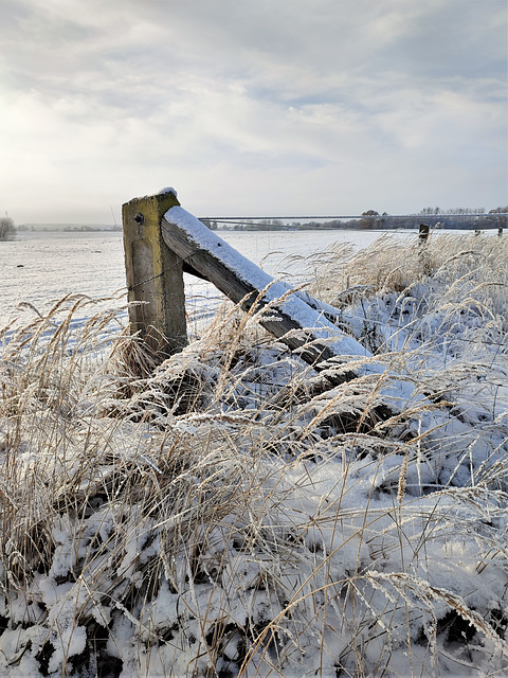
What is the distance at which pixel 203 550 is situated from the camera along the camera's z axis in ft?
4.22

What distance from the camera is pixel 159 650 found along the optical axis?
1.11 metres

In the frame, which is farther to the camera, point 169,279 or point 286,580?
point 169,279

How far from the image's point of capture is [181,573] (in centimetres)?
122

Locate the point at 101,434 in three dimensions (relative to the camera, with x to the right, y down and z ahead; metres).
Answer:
(-0.55, 0.35, 1.43)

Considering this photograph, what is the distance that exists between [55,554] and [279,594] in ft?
2.41

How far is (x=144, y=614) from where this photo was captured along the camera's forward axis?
117cm

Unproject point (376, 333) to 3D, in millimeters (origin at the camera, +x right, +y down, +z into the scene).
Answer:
(926, -44, 3002)

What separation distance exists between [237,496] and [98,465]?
1.94ft

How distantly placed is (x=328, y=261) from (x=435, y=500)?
265 centimetres

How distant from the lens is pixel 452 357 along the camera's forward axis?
268 cm

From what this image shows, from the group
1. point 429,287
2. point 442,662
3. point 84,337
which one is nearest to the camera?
point 442,662

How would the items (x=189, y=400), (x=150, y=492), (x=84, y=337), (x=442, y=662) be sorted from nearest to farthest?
(x=442, y=662) < (x=150, y=492) < (x=84, y=337) < (x=189, y=400)

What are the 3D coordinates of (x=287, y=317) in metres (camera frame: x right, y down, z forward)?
(0.17, -0.11, 2.03)

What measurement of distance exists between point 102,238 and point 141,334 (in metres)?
42.4

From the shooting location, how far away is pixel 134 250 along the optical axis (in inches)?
95.0

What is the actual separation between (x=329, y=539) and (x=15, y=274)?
1220 cm

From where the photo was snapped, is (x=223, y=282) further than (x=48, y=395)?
Yes

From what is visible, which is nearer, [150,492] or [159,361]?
[150,492]

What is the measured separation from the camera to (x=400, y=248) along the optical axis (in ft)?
19.0

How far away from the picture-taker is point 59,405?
58.8 inches

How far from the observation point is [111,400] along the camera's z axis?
4.94 ft

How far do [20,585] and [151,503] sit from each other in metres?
0.44
